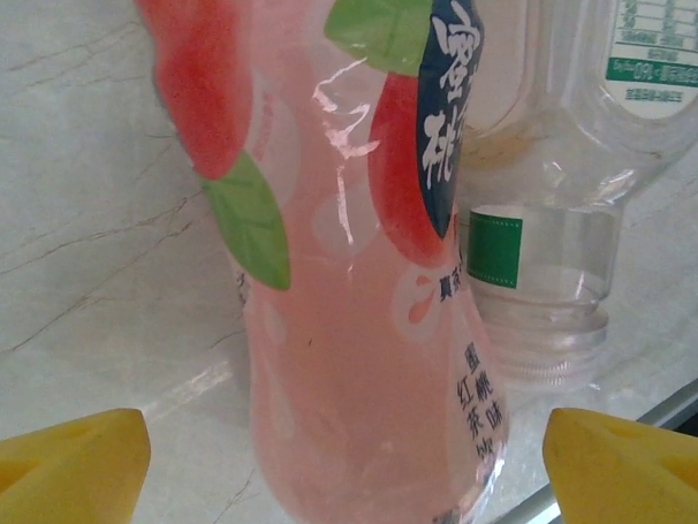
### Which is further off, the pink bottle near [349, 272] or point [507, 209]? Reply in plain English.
Point [507, 209] is the farther one.

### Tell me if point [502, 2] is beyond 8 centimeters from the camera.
yes

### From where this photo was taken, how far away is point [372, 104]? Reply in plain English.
It's roughly 7.0 centimeters from the lens.

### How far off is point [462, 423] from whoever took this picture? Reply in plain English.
9.6 centimeters.

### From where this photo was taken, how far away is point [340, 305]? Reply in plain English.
About 8.2 centimeters.

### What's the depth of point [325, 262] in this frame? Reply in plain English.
About 7.9 centimeters.

